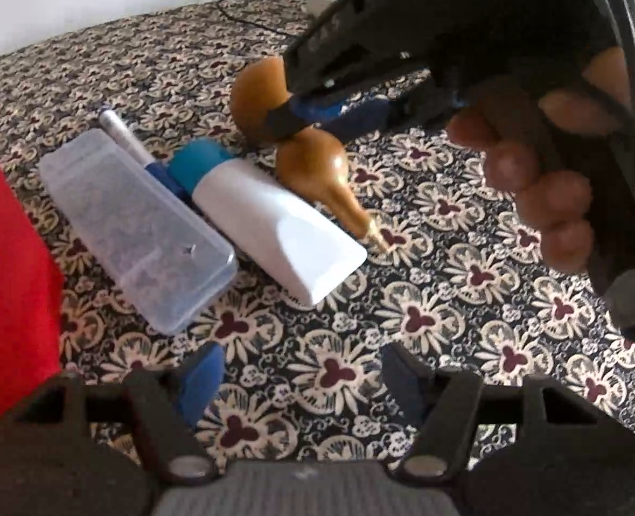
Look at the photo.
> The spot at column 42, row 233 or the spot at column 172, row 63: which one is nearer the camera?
Pretty sure it's the spot at column 42, row 233.
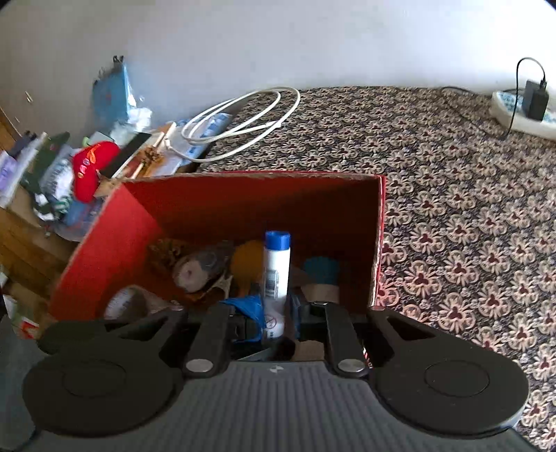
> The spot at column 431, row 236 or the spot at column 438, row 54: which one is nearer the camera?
Pretty sure it's the spot at column 431, row 236.
